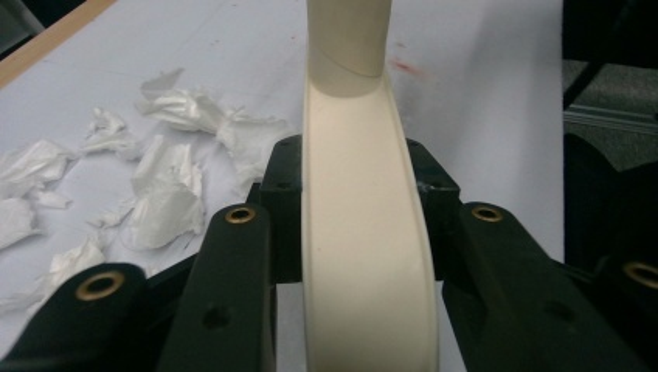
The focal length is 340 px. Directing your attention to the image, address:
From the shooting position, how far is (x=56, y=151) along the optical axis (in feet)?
0.880

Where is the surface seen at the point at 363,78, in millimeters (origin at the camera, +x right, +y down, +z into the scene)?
(10, -32, 101)

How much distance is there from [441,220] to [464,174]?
0.469ft

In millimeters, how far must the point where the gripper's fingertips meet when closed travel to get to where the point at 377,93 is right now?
26

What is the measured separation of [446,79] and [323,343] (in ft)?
0.831

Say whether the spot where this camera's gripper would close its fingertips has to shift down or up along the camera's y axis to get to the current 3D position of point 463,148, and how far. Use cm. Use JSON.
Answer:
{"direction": "up", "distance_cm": 2.1}

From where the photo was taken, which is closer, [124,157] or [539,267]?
[539,267]

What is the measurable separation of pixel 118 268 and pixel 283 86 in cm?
24.5

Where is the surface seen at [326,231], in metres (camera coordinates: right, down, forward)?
(-0.001, 0.010, 0.074)

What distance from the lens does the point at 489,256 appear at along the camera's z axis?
6.5 cm

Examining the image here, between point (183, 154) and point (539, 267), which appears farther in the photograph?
point (183, 154)

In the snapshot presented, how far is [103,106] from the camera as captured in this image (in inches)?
11.84

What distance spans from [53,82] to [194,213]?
0.253m

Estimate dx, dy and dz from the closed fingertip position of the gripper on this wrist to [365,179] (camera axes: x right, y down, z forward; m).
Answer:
(0.004, 0.003, -0.026)

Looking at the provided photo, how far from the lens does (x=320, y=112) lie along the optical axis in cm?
9.6

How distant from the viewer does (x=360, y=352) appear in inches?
2.50

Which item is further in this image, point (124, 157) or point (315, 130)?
point (124, 157)

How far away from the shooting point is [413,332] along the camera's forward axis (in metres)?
0.064

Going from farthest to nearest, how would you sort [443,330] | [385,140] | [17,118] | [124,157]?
[17,118] > [124,157] > [443,330] > [385,140]

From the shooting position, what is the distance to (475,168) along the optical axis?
0.216 meters

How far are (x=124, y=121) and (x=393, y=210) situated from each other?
28.8cm

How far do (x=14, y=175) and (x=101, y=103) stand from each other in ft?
0.292

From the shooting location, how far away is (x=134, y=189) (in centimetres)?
21.6

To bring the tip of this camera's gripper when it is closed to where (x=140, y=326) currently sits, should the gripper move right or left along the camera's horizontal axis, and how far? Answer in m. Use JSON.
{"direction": "left", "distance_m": 0.038}

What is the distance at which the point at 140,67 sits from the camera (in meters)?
0.330

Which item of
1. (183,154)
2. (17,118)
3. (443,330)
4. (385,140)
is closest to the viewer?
(385,140)

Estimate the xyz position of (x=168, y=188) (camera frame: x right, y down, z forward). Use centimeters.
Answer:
(-9.7, 0.1, 20.3)
